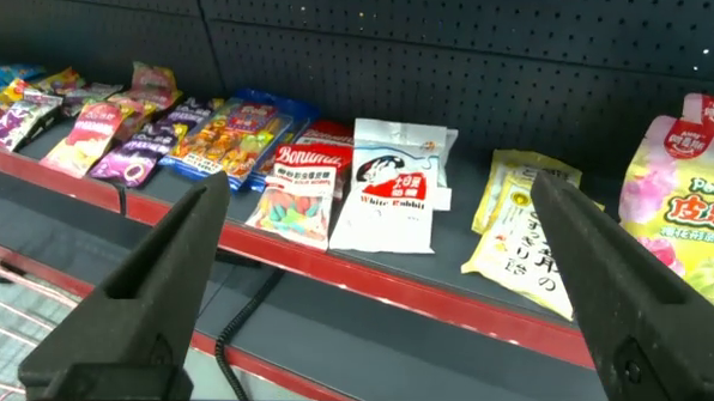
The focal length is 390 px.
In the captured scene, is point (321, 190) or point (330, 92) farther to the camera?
point (330, 92)

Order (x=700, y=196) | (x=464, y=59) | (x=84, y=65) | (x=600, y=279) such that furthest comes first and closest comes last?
(x=84, y=65), (x=464, y=59), (x=700, y=196), (x=600, y=279)

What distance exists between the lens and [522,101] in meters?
0.605

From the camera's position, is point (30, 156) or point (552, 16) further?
point (30, 156)

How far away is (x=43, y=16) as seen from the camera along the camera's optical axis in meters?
0.863

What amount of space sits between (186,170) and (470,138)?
1.562 feet

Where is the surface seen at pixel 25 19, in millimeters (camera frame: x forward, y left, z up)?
(896, 770, 421)

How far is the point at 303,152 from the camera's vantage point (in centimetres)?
61.6

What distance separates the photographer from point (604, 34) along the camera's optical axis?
19.88 inches

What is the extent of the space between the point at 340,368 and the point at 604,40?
0.733 meters

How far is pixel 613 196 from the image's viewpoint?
23.41 inches

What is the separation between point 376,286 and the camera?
1.724 ft

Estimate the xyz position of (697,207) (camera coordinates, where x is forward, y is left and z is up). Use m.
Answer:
(0.404, -0.343, -0.007)

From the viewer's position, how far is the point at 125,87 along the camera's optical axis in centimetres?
88.9

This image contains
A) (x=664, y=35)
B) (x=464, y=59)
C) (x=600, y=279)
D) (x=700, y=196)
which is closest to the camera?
(x=600, y=279)

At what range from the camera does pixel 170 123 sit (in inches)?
29.06

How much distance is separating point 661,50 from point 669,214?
22.3 centimetres

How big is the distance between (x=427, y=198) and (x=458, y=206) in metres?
0.067

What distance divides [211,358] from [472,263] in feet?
2.334

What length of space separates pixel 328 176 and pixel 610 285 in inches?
19.74

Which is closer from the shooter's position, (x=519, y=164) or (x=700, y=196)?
(x=700, y=196)

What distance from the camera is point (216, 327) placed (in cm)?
89.1

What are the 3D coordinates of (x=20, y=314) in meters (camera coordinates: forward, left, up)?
(1.023, 0.890, -0.301)
